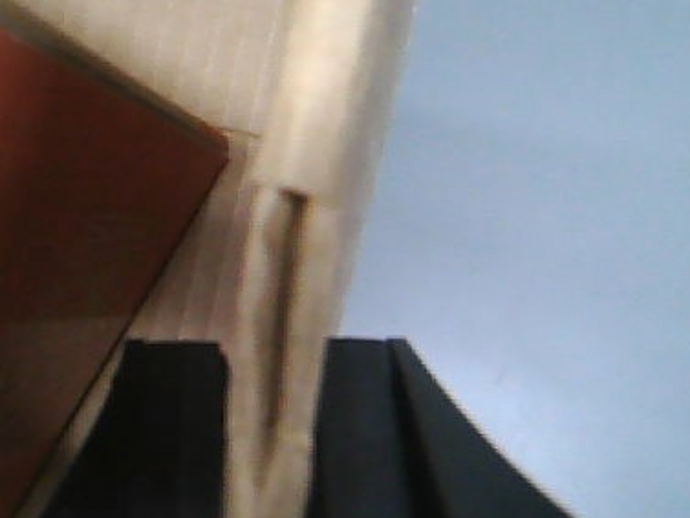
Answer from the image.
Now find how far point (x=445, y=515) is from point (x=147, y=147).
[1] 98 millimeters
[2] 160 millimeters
[2]
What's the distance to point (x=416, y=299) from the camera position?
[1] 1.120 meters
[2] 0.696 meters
[1]
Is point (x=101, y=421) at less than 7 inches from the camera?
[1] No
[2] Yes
[2]
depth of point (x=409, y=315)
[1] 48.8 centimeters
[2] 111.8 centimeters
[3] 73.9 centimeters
[2]
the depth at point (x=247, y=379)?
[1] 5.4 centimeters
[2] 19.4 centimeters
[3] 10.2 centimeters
[3]
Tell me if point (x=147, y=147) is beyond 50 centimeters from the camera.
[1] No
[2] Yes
[1]
